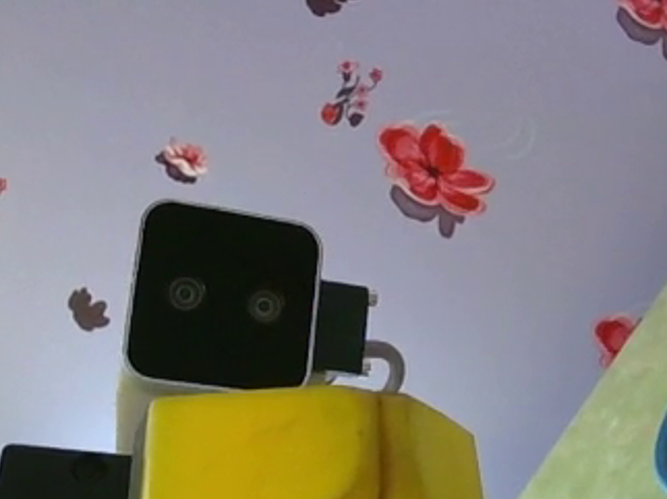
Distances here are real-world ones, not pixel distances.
| line length point <264, 21> to point <407, 183> | 19.8 cm. |
| direct distance point <222, 15>–point <322, 400> | 72.0 cm. |
| point <407, 183> distance from lens | 76.8 cm. |
| nearer the camera, point <322, 400> or point <264, 21> | Point <322, 400>. |
| point <423, 324> depth from viewpoint | 75.8 cm. |
| depth reading for point <458, 210> | 76.9 cm. |
| point <612, 119> depth from viewpoint | 78.6 cm. |
| point <222, 15> depth from viewpoint | 76.9 cm. |
